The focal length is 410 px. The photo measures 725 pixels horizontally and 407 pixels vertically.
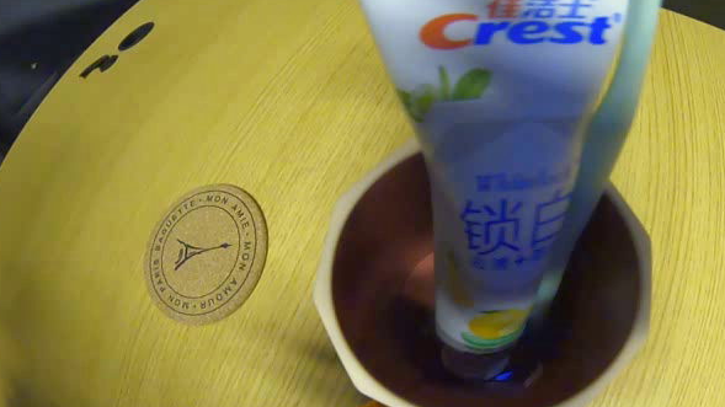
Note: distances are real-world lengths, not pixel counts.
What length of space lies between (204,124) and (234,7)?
0.192 meters

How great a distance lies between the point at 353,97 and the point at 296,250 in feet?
0.377

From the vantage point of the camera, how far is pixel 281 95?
26.4cm

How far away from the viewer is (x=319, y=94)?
0.833 feet

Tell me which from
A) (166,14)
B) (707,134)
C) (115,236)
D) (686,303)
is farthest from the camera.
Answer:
(166,14)

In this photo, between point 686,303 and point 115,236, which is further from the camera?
point 115,236

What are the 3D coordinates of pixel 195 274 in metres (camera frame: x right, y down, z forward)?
(-0.098, 0.044, 0.211)

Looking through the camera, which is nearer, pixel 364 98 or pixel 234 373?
pixel 234 373

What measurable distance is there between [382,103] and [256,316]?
15.6 cm

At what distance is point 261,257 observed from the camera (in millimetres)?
205

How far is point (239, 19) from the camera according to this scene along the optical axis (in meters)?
0.342

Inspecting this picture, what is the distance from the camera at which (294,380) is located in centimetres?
16.9

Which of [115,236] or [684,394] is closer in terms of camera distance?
[684,394]

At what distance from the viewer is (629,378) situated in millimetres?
129

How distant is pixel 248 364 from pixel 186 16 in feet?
1.400

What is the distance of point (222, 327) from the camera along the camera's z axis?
19.2 cm

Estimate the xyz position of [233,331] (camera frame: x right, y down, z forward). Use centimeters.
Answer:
(-7.0, 7.3, 18.9)

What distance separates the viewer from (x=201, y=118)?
10.87 inches

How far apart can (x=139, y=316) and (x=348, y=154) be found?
17.1 centimetres

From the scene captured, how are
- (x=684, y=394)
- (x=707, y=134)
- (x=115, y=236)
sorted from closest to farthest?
(x=684, y=394)
(x=707, y=134)
(x=115, y=236)

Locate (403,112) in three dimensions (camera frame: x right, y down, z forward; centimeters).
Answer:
(2.3, -6.1, 22.9)

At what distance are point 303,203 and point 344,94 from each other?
0.291 ft

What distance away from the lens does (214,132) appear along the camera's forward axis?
26.3 cm
